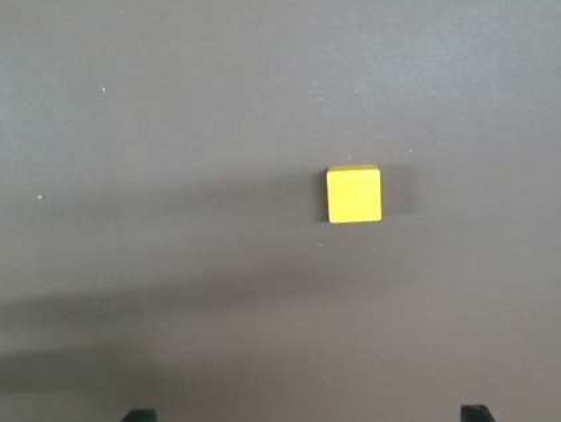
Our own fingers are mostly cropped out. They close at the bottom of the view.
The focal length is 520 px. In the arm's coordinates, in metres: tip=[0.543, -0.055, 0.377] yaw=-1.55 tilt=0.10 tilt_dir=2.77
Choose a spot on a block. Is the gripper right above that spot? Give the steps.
Block: at (354, 193)
Where the gripper would land: (342, 215)
Gap right in the picture ≈ 0.012 m
Gap up in the picture ≈ 0.022 m
Picture right, in the arm's axes = (cos(yaw), sin(yaw)) = (cos(-1.55), sin(-1.55)) = (0.021, -1.000)
Picture up, in the arm's axes = (-sin(yaw), cos(yaw)) = (1.000, 0.021)
Move = gap right × picture right + gap up × picture up = 0.012 × (0.021, -1.000) + 0.022 × (1.000, 0.021) = (0.022, -0.012) m
Goal = tip + move = (0.543, -0.055) + (0.022, -0.012) = (0.565, -0.067) m
Length of the move = √(0.022² + (-0.012)²) = 0.025 m
Lined up (within 0.02 m)? 0.025 ≥ 0.02, so no
